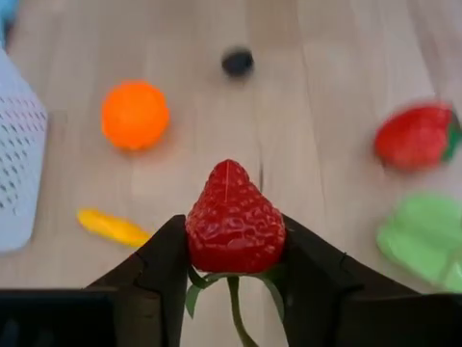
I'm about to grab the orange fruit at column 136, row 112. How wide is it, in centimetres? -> 5 cm.
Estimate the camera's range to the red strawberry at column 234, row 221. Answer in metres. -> 0.08 m.
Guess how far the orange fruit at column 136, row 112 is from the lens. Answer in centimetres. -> 22 cm.
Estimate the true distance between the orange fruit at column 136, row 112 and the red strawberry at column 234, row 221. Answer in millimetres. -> 159 mm.
